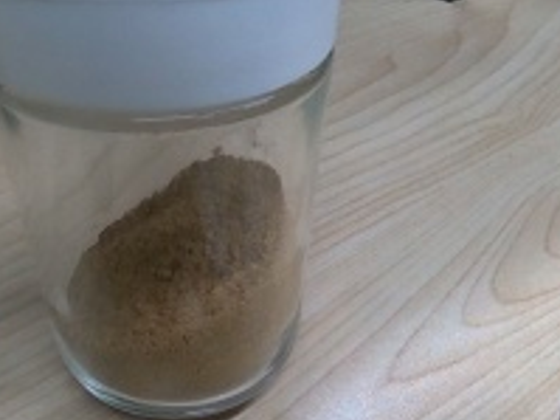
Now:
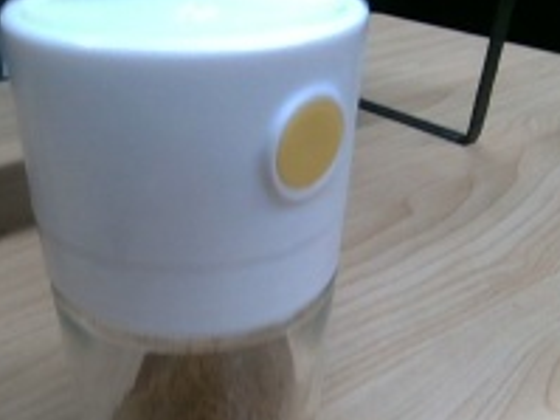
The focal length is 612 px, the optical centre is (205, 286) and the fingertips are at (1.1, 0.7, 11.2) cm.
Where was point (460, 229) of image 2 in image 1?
[448, 83]
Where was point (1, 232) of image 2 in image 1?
out of view
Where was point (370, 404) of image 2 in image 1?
[360, 256]
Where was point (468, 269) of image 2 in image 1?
[459, 121]
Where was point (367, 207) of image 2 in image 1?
[349, 63]
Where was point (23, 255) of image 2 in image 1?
out of view
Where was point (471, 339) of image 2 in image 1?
[465, 189]
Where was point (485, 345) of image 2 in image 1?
[480, 194]
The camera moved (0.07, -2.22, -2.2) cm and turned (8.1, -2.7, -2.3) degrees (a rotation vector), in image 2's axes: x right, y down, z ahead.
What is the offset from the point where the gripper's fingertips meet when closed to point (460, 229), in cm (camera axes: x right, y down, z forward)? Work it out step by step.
Match in image 1: (448, 83)
Lens distortion: small
Without the rotation = (448, 83) rotated by (-8.1, 2.7, 2.3) degrees = (479, 182)
Disparity in y = 182 − 229 = -47 px
Pixels from centre = 182 − 286 = -104 px
Depth = (focal length × move down − pixels from centre × move ahead) ÷ disparity = (612 × (-2.22) − (-104) × (-2.2)) ÷ (-47) = (-1358.64 − 228.8) ÷ (-47) = -1587.44 ÷ (-47) = 33.8 cm
Right of the camera = (x − centre x) × depth ÷ focal length = (460 − 205) × 33.8 ÷ 612 = 14.1 cm
Down from the camera = (y − centre y) × depth ÷ focal length = (229 − 286) × 33.8 ÷ 612 = -3.1 cm
Offset = (right, down, depth) − fingertips = (14.1, -3.1, 33.8) − (1.1, 0.7, 11.2) = (13.0, -3.8, 22.6) cm
Between the fingers? no
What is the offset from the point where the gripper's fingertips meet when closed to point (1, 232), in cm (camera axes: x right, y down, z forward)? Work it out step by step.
Match in image 1: out of view, so can't triangulate
Estimated depth ≈ 32.6 cm
Right of the camera = (x − centre x) × depth ÷ focal length = (1 − 205) × 32.6 ÷ 612 = -10.9 cm
Down from the camera = (y − centre y) × depth ÷ focal length = (232 − 286) × 32.6 ÷ 612 = -2.9 cm
Offset = (right, down, depth) − fingertips = (-10.9, -2.9, 32.6) − (1.1, 0.7, 11.2) = (-12.0, -3.6, 21.4) cm
Between the fingers? no
